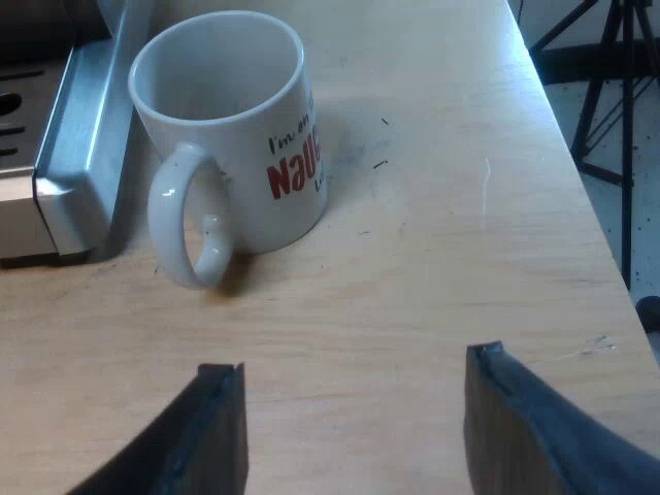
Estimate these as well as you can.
Along the camera's viewing axis, point (96, 216) is 13.0 inches out.
Between point (590, 106) and point (35, 353), the lens is nearest to point (35, 353).
The segment joining point (590, 106) and point (98, 394) has a length of 53.0 inches.
Point (98, 394) is at a depth of 11.9 inches.
Between point (523, 155) and point (446, 365), the one that comes first in depth is point (446, 365).
Taking depth into account, point (96, 216) and point (446, 365) are 7.6 inches apart.
